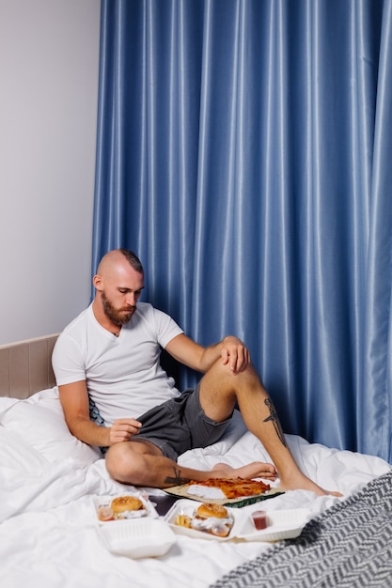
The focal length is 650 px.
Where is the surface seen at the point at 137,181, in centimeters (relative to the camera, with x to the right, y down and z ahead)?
(-25, -48, 278)

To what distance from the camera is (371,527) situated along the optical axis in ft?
4.91

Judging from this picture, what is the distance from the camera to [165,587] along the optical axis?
134 centimetres

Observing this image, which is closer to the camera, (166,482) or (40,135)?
(166,482)

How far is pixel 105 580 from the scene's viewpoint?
136cm

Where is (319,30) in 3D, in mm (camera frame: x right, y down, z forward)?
(419, -897, 2213)

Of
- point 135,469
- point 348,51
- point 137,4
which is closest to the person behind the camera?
point 135,469

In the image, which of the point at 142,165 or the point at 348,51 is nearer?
the point at 348,51

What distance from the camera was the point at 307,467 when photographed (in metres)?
2.12

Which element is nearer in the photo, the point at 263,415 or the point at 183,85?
the point at 263,415

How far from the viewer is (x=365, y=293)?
222 cm

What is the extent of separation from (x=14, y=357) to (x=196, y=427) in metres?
0.70

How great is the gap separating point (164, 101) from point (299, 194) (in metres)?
0.71

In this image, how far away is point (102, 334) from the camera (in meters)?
2.27

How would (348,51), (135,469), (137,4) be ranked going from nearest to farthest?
(135,469)
(348,51)
(137,4)

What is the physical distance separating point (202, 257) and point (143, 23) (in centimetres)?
102

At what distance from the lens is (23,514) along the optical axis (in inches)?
64.7

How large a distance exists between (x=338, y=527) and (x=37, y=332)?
144 centimetres

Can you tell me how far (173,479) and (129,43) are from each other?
5.88 ft

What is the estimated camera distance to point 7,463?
6.09ft

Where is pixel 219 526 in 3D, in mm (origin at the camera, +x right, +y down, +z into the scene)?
(56, 553, 1546)

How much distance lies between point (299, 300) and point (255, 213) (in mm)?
369

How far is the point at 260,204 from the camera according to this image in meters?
2.48
